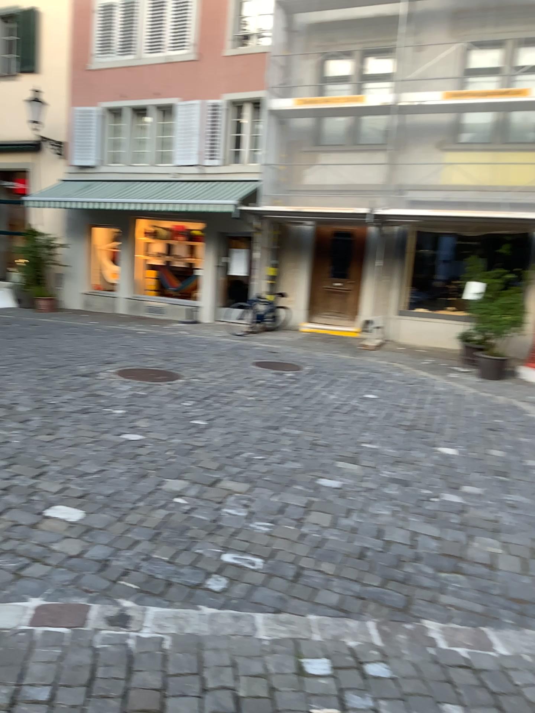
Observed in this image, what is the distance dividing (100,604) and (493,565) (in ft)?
6.19

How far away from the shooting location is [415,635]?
2.31m

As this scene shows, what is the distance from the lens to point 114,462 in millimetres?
3844

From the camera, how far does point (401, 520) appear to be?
11.0 feet

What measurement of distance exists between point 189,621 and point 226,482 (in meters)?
1.49

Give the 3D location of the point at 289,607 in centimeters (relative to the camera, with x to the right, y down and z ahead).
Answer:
(10, 106, 241)

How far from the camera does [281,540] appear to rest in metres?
2.99

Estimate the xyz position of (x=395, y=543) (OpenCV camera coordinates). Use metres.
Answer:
(0.67, 1.01, 3.07)

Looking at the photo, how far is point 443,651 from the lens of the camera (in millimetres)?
2219

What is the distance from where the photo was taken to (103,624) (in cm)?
217

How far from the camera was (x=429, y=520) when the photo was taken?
3396mm

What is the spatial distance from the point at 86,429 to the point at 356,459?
206cm

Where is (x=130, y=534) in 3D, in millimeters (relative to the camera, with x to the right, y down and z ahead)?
(-662, 909, 2885)

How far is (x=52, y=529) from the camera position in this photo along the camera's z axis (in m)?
2.87

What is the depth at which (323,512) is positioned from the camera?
11.1 feet

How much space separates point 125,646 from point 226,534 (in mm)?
987
